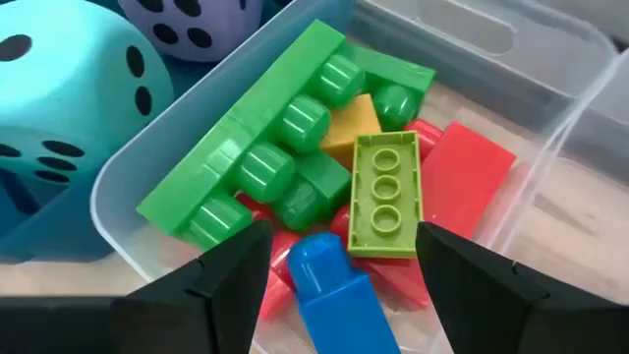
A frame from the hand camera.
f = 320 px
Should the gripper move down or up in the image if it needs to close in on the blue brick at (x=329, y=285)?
down
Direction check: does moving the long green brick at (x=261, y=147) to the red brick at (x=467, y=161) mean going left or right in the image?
right
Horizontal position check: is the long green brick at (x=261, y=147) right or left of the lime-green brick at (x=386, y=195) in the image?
left
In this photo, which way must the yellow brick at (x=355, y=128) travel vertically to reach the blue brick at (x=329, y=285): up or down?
down
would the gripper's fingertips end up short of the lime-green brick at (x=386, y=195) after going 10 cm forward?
no
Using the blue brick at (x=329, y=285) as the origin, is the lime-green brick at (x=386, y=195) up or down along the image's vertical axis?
up
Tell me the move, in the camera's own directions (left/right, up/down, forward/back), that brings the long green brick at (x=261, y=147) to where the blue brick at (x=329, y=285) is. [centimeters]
right by 3.1 cm, down by 6.0 cm, back by 1.2 cm
